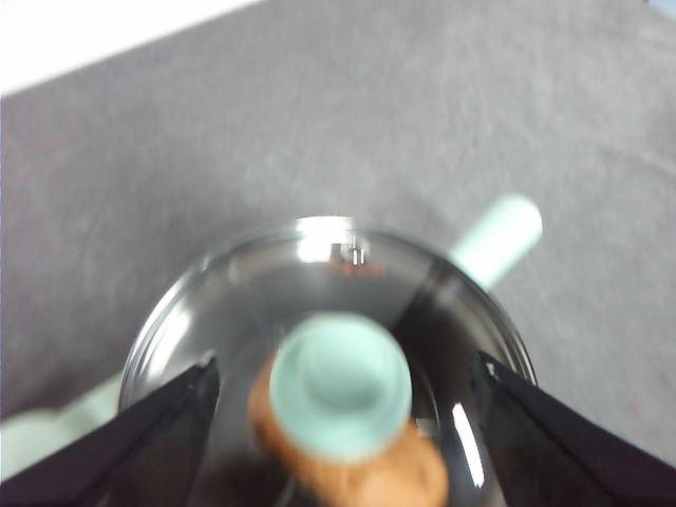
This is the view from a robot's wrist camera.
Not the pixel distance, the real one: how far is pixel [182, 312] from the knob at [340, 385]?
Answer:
I get 3.2 inches.
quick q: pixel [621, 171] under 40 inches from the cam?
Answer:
yes
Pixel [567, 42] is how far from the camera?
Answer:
Somewhere near 21.5 inches.
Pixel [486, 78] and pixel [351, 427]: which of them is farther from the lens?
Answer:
Pixel [486, 78] is further.
